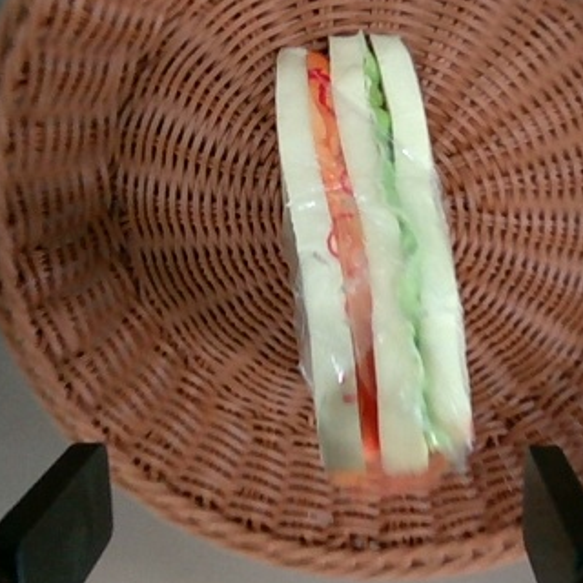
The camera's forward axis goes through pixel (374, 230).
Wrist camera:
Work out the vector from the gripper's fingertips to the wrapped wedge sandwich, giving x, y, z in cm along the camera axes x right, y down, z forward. 1.1, -4.3, 4.7
